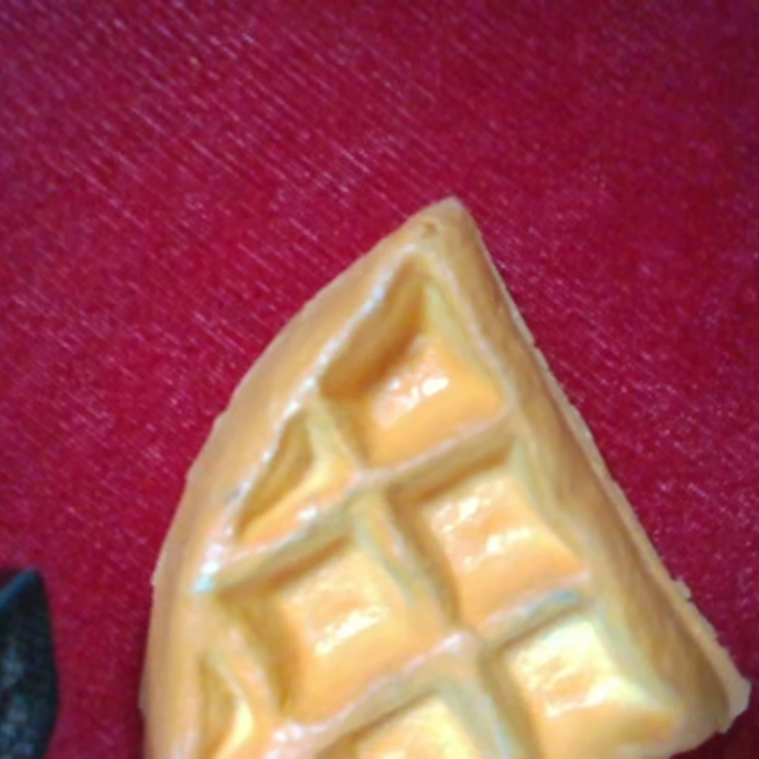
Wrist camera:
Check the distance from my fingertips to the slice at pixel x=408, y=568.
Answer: 0.8 centimetres.
